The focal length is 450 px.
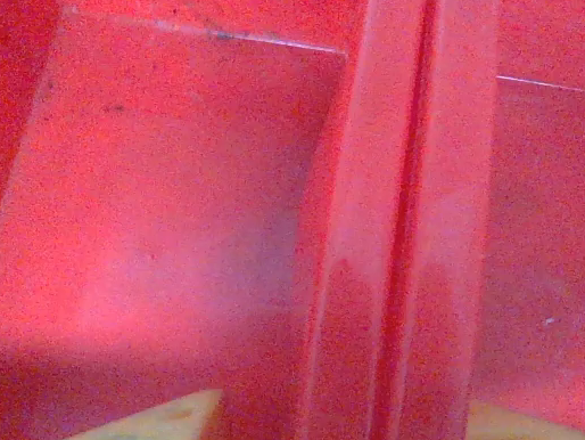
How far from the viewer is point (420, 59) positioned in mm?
66

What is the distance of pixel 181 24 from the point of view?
14.6 centimetres

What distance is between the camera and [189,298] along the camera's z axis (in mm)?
128

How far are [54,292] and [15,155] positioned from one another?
44mm

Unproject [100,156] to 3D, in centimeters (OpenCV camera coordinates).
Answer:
(-5.8, -1.9, 13.7)

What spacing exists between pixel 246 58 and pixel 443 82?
0.307 feet

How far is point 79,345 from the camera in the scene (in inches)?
4.92

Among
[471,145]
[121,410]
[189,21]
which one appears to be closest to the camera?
[471,145]

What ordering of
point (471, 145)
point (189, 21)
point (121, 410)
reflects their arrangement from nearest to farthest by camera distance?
point (471, 145)
point (121, 410)
point (189, 21)

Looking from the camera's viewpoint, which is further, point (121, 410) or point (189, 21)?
point (189, 21)

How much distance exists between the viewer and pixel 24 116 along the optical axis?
13.9 cm

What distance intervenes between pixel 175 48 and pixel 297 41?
3.9 centimetres

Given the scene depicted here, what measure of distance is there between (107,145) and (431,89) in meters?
0.107

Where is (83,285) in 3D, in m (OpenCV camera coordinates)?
(-0.060, 0.019, 0.129)

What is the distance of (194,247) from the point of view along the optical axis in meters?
0.131

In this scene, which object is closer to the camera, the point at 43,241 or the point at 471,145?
the point at 471,145

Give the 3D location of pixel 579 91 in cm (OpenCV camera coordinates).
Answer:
(9.7, -4.3, 14.7)

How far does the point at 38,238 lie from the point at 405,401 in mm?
120

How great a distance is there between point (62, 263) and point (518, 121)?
5.86 inches

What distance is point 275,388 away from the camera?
121mm

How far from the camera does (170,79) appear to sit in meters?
0.142

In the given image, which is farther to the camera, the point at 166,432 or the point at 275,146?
the point at 275,146

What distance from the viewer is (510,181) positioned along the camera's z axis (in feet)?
0.459
